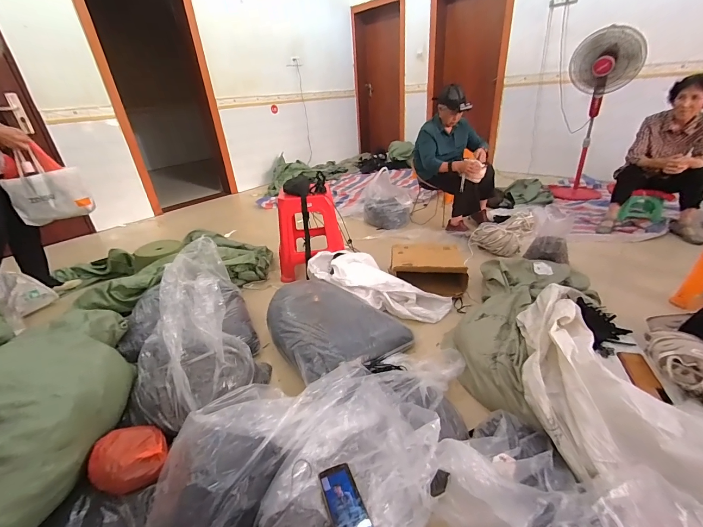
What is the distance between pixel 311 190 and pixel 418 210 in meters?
1.305

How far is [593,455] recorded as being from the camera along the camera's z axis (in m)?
0.794

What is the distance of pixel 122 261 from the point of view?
2112 mm

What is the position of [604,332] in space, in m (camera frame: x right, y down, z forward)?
(0.898, 0.246, 1.126)

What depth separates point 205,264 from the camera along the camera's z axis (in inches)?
61.92

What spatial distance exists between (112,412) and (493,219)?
2524 mm

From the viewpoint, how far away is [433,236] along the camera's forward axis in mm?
2362

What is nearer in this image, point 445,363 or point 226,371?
point 226,371

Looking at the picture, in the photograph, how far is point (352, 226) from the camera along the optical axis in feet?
8.911

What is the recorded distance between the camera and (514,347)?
3.449ft

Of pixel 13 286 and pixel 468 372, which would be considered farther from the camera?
pixel 13 286

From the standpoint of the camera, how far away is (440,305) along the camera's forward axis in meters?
1.584

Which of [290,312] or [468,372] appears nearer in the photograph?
[468,372]

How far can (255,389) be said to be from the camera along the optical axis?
3.351ft

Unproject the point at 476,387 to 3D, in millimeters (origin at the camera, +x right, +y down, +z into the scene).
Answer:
(436, 432, 1105)

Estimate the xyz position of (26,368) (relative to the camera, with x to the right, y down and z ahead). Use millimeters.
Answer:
(-882, 284, 861)

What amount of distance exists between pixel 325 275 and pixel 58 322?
969mm

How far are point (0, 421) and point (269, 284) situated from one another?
121.7cm

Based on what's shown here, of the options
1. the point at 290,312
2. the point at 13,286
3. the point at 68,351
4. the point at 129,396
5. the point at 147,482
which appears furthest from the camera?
the point at 13,286

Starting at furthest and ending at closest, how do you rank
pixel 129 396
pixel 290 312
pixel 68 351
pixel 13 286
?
pixel 13 286, pixel 290 312, pixel 129 396, pixel 68 351

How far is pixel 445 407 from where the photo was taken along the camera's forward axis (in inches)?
39.10

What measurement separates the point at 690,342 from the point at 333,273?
1.263 meters

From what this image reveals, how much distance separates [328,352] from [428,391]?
353 millimetres
